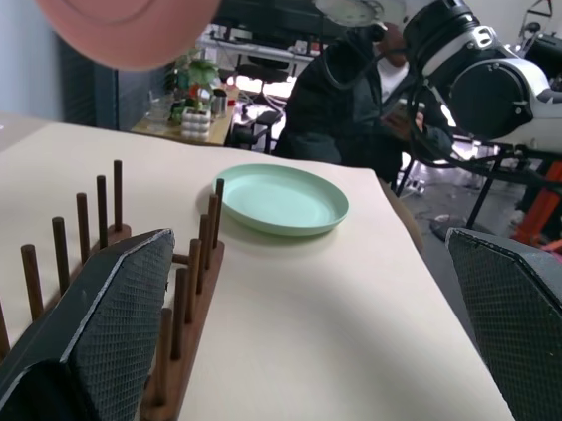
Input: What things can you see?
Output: A wooden dish rack, a light green plate, part of a pink round item, gripper fingers, a robot arm, a person in dark clothes and a plant.
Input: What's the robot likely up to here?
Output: It looks like it's putting plates into the wooden rack.
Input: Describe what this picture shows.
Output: A gripper's view over a white table with a brown wooden peg rack and a light green plate, with a pink round object overhead and a person and a robot arm in the background.
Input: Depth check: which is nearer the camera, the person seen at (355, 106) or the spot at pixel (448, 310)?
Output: the spot at pixel (448, 310)
